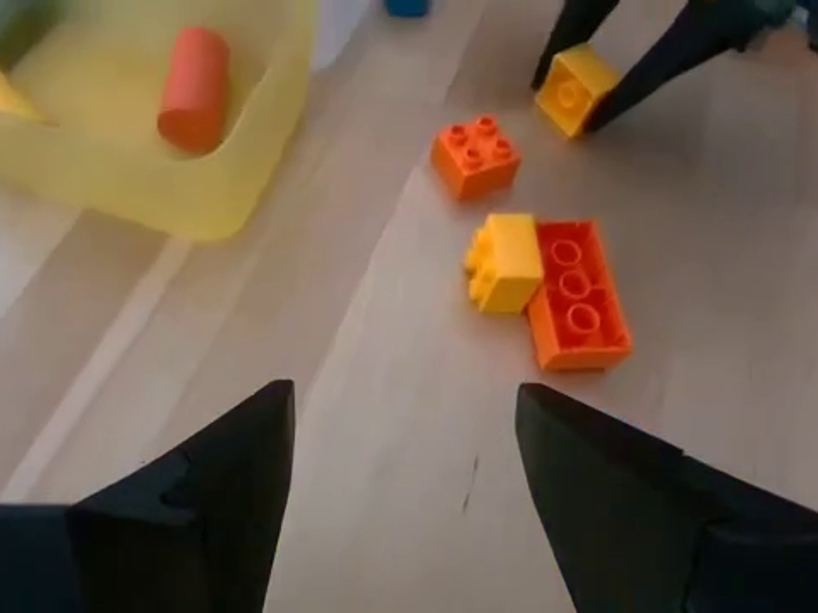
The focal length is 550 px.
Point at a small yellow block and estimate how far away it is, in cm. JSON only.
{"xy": [503, 266], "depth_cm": 22.5}
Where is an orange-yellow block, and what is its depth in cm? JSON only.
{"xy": [474, 154], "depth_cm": 26.6}
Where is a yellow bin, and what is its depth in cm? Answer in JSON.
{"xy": [80, 50], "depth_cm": 32.2}
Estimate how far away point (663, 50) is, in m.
0.245
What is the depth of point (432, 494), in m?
0.214
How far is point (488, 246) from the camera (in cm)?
23.5
